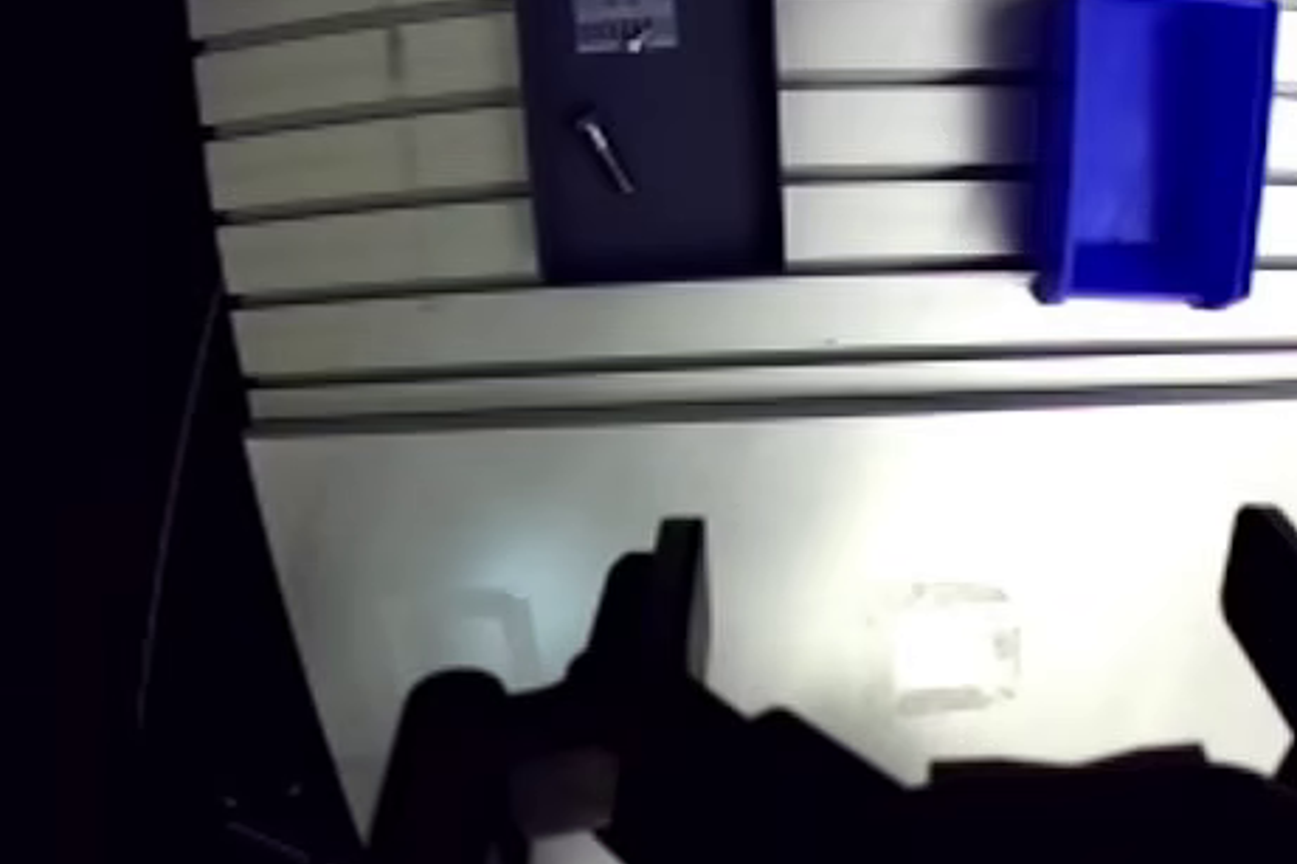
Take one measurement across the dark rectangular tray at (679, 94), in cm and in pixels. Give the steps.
Real size ≈ 12.7 cm
Edges: (524, 80), (774, 70)
Size in the image = √((774 - 524)² + (80 - 70)²) = 250 px
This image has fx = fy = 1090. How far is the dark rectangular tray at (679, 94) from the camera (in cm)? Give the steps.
Depth = focal length × real size / size in the image = 1090 × 12.7 / 250 = 55.4 cm
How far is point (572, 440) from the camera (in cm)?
59.0
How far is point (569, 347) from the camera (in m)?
0.582
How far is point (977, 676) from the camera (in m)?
0.653
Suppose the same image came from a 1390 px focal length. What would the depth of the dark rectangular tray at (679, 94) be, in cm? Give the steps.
Depth = focal length × real size / size in the image = 1390 × 12.7 / 250 = 70.6 cm
